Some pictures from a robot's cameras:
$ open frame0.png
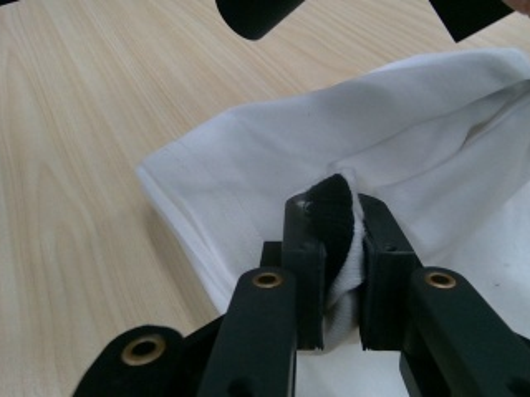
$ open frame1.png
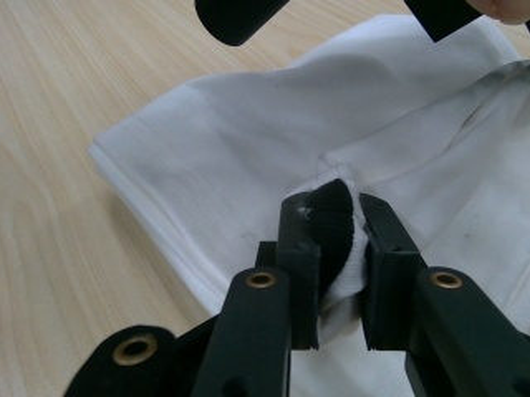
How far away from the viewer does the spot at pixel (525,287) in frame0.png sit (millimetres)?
138 millimeters
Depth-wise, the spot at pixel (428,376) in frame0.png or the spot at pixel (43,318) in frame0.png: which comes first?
The spot at pixel (428,376) in frame0.png
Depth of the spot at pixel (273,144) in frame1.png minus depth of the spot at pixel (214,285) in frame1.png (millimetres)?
53 millimeters
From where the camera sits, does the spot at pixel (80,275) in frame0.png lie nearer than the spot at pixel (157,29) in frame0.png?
Yes
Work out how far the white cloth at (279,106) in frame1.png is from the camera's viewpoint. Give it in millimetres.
193 millimeters
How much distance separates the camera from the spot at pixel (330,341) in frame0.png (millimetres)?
83 millimeters
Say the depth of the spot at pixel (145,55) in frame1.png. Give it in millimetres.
254 millimeters
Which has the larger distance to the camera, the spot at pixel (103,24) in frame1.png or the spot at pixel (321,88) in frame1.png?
The spot at pixel (103,24) in frame1.png
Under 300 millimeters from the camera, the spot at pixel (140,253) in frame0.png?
Yes
